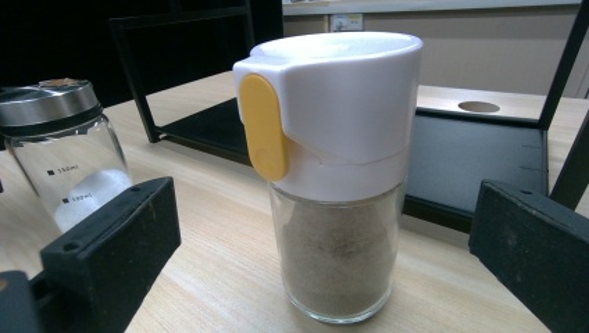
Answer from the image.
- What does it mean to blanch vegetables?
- Boil them briefly, then cool them quickly
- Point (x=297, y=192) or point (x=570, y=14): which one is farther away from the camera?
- point (x=570, y=14)
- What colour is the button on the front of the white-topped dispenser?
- Yellow-orange
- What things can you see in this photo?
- There are two seasoning containers, a black rack, a light wooden table and the dark gripper fingers.
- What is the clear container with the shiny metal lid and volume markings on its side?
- It is a glass seasoning jar holding a white, grainy substance.
